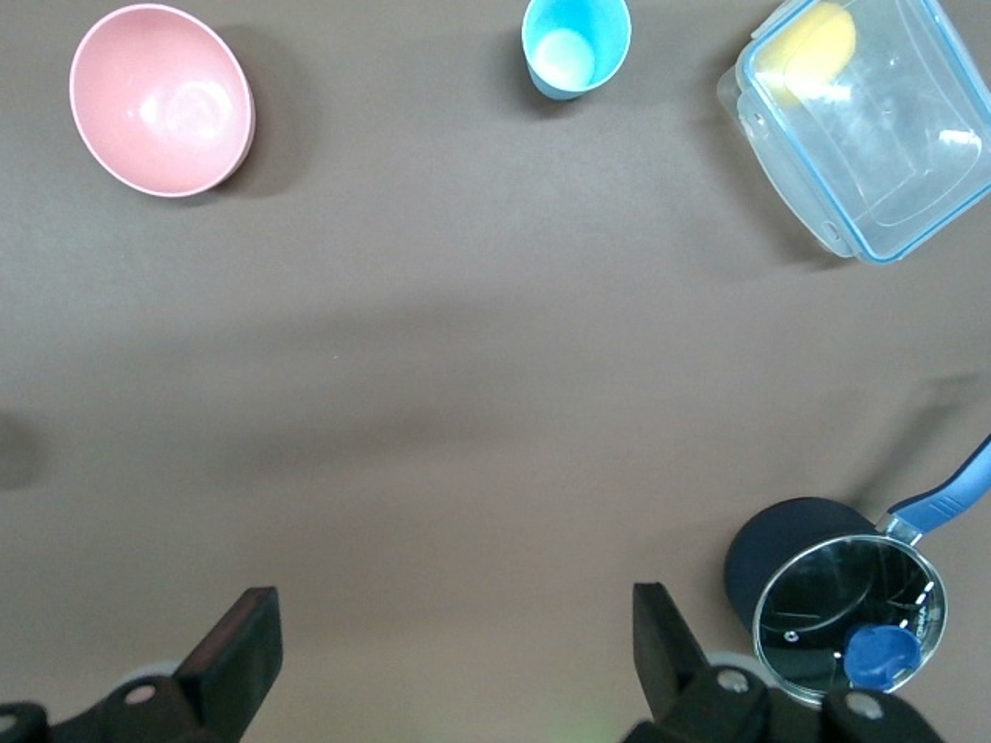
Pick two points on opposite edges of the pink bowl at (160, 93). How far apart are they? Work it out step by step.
Actual size ≈ 13.5 cm
Edges: (100, 162), (221, 40)
Apparent size = √((221 - 100)² + (162 - 40)²) = 172 px
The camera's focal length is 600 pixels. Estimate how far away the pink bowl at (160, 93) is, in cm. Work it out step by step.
Distance = focal length × actual size / apparent size = 600 × 13.5 / 172 = 47.1 cm
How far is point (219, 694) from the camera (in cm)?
11.7
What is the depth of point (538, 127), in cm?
50.7
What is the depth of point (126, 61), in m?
0.463
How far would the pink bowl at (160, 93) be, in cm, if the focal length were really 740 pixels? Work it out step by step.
Distance = focal length × actual size / apparent size = 740 × 13.5 / 172 = 58.1 cm
